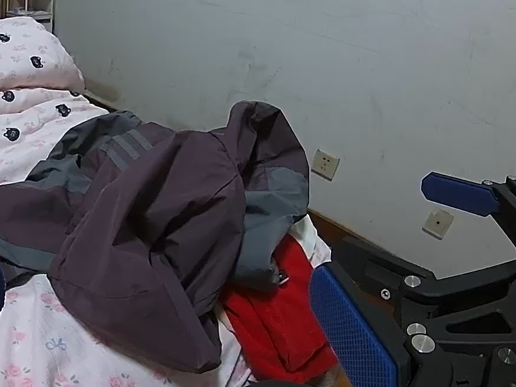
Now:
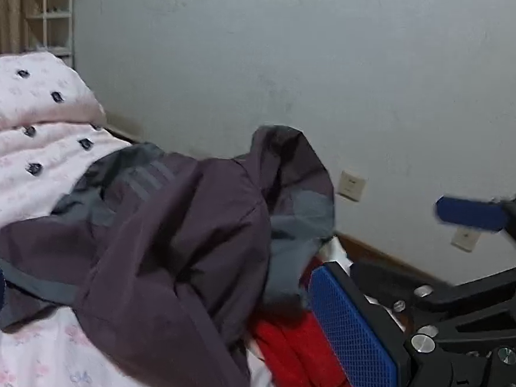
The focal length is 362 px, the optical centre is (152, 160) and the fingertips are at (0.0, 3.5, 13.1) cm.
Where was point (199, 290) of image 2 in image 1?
[173, 261]
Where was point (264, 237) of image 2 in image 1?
[239, 211]
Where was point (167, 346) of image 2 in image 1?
[141, 315]
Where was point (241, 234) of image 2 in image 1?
[215, 207]
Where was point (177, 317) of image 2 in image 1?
[152, 287]
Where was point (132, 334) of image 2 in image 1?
[108, 302]
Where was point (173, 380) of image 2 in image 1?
[146, 349]
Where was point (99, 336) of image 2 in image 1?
[75, 304]
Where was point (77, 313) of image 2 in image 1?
[52, 280]
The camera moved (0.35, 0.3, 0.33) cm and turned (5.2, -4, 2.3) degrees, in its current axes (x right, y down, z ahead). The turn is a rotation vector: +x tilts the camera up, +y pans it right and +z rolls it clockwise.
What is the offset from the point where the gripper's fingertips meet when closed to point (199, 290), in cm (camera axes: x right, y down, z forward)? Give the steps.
Same point in image 1: (173, 261)
Lens distortion: small
Without the rotation = (173, 261) rotated by (-5.2, 4, -2.3) degrees = (204, 297)
Disparity in y = 297 - 290 = 7 px, too small to triangulate
Depth ≈ 30.7 cm
Right of the camera ≈ 4.3 cm
Down from the camera ≈ 11.6 cm
Offset = (right, down, depth) - fingertips = (4.3, 11.6, 30.7) - (0.0, 3.5, 13.1) = (4.3, 8.1, 17.6) cm
Between the fingers? no
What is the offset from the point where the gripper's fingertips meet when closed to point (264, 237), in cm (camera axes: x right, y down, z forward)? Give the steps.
Same point in image 1: (239, 211)
Lens distortion: small
Without the rotation = (239, 211) rotated by (-5.2, 4, -2.3) degrees = (271, 242)
Disparity in x = 271 - 264 = 7 px, too small to triangulate
Depth ≈ 31.0 cm
Right of the camera ≈ 10.1 cm
Down from the camera ≈ 6.9 cm
Offset = (right, down, depth) - fingertips = (10.1, 6.9, 31.0) - (0.0, 3.5, 13.1) = (10.1, 3.4, 17.9) cm
Between the fingers? no
